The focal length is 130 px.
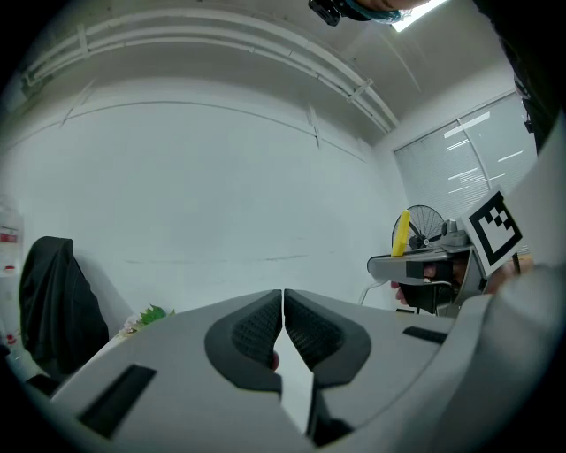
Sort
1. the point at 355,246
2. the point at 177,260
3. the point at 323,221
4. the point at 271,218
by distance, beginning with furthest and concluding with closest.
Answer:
the point at 355,246
the point at 323,221
the point at 271,218
the point at 177,260

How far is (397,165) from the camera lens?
5.218ft

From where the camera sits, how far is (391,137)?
160.4 centimetres

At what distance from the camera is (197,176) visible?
68.2 cm

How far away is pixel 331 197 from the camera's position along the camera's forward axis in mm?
1127

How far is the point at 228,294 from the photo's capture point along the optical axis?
647 millimetres

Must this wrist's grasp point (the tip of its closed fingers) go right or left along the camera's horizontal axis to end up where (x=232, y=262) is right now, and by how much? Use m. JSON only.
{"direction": "left", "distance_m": 0.288}

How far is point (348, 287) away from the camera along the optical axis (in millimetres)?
1041

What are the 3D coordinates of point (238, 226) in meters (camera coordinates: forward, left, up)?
(0.741, 0.258, -0.005)

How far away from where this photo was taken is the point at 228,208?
0.73 meters

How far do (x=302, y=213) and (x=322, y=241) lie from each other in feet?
0.87

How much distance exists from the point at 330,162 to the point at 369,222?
30.92 inches

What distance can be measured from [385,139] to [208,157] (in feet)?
8.52

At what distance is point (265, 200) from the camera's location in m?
0.85

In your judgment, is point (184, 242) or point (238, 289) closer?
point (184, 242)

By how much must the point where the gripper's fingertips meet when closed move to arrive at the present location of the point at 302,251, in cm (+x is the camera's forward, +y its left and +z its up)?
(78.4, -11.8, -12.7)

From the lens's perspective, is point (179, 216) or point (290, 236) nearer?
point (179, 216)

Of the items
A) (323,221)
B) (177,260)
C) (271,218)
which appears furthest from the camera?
(323,221)

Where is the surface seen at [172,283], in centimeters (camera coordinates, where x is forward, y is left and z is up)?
(53.2, 56.8, -29.8)

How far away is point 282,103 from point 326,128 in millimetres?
612

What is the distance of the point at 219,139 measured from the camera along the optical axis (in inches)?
30.62

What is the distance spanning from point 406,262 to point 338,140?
5.807 ft

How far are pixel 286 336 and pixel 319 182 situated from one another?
1.16 m

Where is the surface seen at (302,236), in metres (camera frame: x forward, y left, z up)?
(0.915, -0.128, -0.079)

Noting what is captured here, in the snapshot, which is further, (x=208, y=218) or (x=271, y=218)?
(x=271, y=218)

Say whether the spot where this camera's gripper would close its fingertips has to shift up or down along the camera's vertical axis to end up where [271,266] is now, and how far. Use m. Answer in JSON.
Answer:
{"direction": "down", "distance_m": 0.197}

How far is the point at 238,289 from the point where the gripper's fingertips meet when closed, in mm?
689
